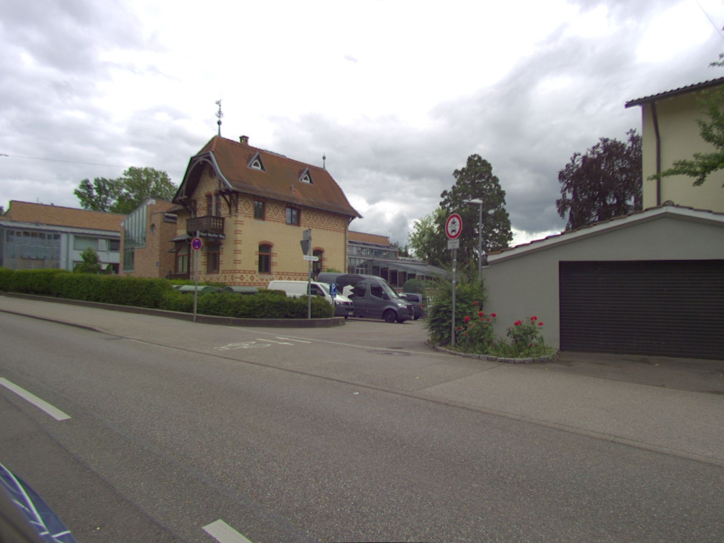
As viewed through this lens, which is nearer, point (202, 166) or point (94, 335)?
point (94, 335)

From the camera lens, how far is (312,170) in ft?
124

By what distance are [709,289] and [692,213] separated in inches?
62.0

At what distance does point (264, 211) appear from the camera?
31.4 meters

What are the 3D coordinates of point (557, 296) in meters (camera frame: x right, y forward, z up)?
(4.43, 10.04, -0.55)

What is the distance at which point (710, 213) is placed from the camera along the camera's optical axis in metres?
8.96

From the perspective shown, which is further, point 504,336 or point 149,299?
point 149,299

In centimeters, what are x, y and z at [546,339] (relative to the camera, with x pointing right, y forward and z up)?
(407, 974, -144)

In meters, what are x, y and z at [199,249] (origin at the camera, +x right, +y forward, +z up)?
(-11.33, 32.22, 1.54)

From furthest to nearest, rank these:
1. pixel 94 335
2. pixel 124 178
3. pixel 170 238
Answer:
pixel 124 178 > pixel 170 238 > pixel 94 335

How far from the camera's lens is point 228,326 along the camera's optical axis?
1297 cm

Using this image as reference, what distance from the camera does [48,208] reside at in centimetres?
5718

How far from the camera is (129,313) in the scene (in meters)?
14.9

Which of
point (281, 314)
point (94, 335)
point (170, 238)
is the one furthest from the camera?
point (170, 238)

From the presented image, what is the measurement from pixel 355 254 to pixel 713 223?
48.0 meters

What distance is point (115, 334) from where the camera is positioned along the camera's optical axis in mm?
10578

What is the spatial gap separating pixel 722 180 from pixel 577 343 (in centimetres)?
984

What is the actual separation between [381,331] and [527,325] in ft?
16.1

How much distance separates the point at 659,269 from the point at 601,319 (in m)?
1.57

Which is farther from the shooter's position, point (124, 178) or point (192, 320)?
point (124, 178)

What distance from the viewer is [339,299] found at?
2275cm

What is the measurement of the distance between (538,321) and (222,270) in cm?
2487

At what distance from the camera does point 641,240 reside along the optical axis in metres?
9.38
